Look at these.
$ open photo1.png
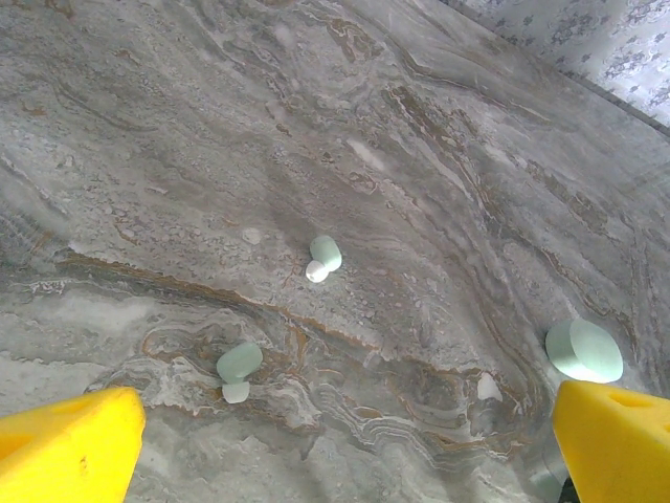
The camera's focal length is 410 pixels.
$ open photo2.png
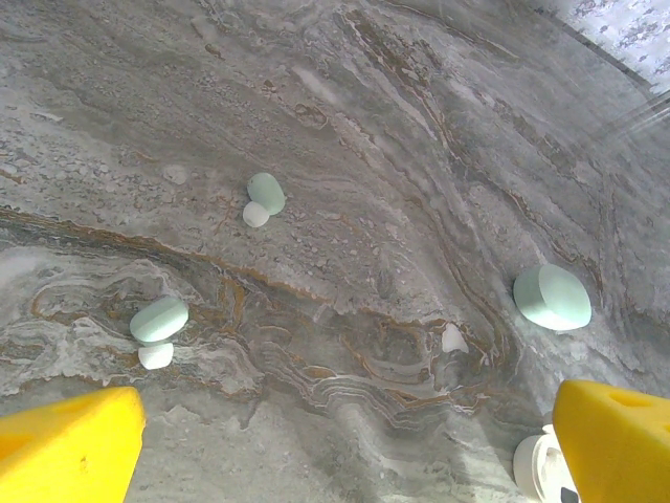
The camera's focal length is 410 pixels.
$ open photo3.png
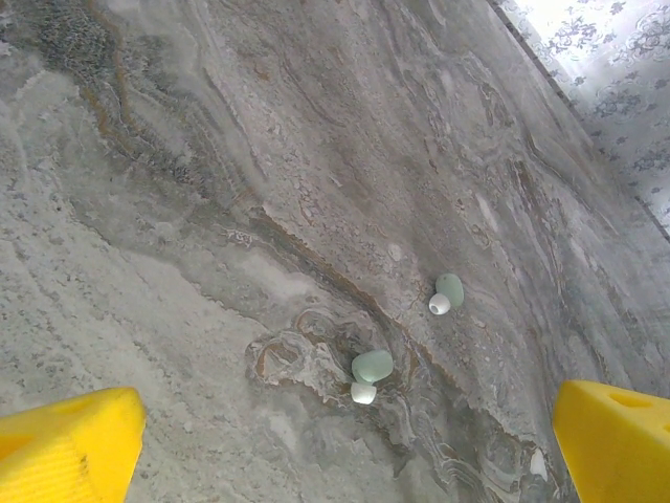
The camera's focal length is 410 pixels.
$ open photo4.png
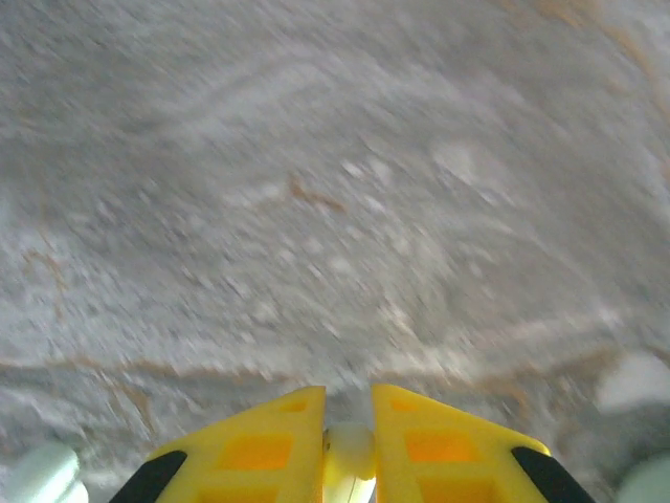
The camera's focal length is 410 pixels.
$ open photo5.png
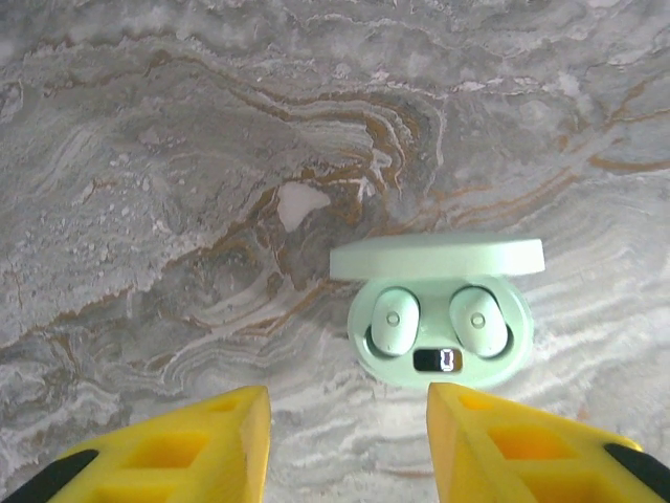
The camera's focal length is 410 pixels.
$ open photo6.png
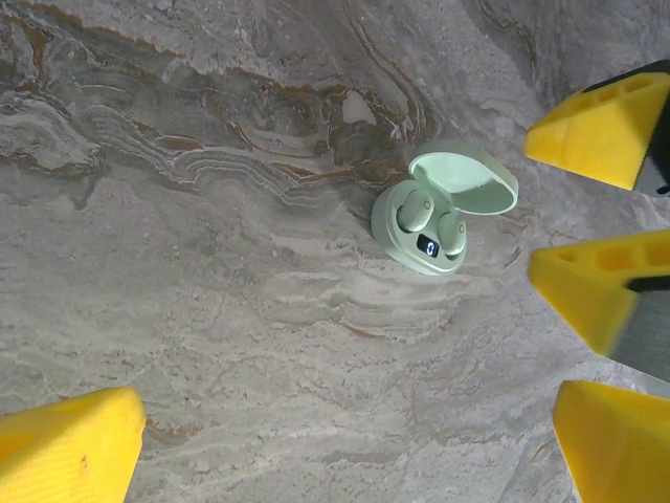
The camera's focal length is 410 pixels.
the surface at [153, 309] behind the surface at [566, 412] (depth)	6 cm.
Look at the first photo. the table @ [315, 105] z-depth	29 cm.
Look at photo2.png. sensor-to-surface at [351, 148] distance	26 cm.
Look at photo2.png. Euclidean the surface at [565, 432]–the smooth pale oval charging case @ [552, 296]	21 cm.
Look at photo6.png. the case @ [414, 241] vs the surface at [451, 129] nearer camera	The case @ [414, 241].
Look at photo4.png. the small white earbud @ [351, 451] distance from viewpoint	9 cm.
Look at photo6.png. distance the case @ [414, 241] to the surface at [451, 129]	10 cm.
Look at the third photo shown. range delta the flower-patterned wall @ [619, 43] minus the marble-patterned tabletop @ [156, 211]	30 cm.
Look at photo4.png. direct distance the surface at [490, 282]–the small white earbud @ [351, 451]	5 cm.
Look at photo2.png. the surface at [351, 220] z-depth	24 cm.
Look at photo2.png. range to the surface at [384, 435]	20 cm.
